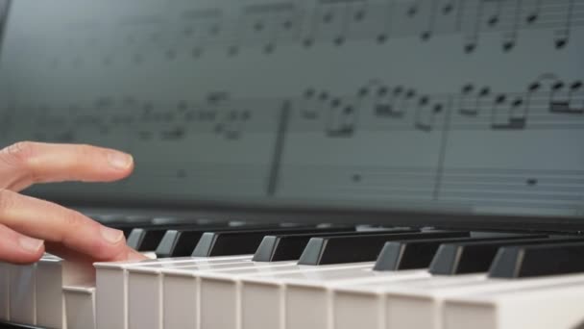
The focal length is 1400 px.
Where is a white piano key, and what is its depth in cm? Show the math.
Location: (23, 293)
Opposite edges: (21, 265), (24, 323)
Apparent size = sqrt((24 - 21)**2 + (323 - 265)**2) = 58 px
Actual size ~ 2.4 cm
Depth = focal length * actual size / apparent size = 1400 * 2.4 / 58 = 57.9 cm
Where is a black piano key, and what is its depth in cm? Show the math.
Location: (422, 252)
Opposite edges: (376, 262), (525, 235)
Apparent size = sqrt((525 - 376)**2 + (262 - 235)**2) = 151 px
Actual size ~ 5.4 cm
Depth = focal length * actual size / apparent size = 1400 * 5.4 / 151 = 50.1 cm
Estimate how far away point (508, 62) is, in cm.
63.0
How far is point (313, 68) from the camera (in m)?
0.715
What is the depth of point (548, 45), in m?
0.616
